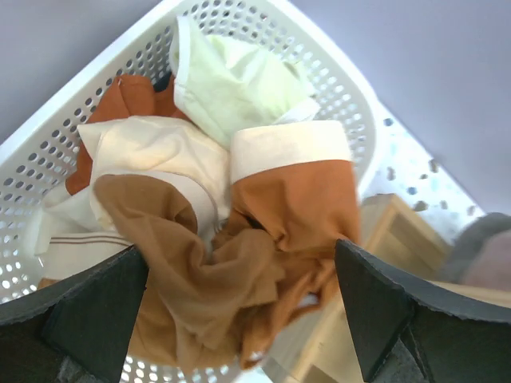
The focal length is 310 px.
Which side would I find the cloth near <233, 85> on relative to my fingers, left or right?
Left
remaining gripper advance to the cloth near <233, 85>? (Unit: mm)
149 millimetres
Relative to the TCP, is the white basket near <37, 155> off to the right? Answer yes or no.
No
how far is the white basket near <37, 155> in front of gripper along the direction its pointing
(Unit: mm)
94 millimetres
